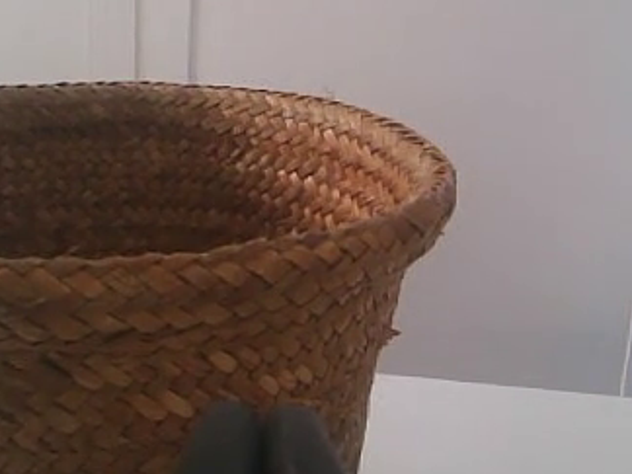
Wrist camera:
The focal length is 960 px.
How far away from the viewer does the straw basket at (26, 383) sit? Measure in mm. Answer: Looks like 242 mm.
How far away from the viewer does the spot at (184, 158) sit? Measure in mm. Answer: Looks like 462 mm.
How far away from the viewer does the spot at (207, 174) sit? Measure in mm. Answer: Looks like 461 mm.
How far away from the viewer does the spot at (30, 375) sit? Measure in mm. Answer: Looks like 241 mm.
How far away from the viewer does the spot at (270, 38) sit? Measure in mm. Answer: Looks like 1008 mm.
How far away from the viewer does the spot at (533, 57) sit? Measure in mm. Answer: Looks like 999 mm.
